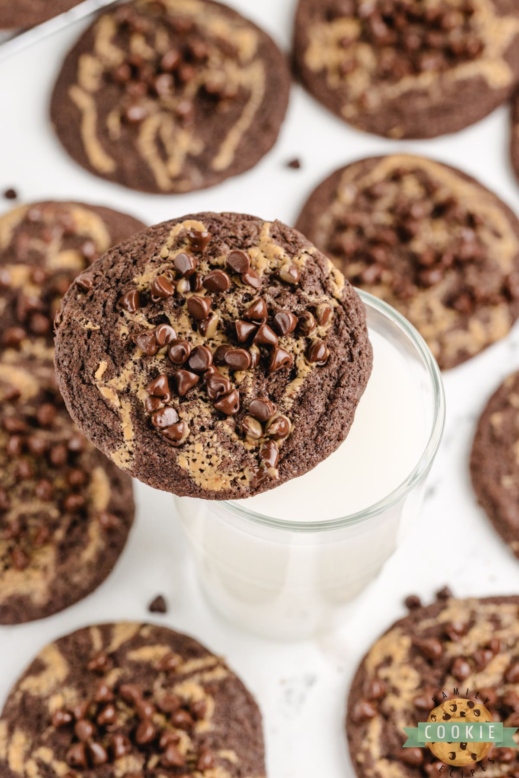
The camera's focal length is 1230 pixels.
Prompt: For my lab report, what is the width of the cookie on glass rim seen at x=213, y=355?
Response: It measures about 8.6 cm.

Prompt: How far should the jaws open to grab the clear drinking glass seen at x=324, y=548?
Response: I'd estimate 6.8 cm.

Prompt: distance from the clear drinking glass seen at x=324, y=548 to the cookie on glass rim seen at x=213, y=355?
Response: 7.8 cm or so.

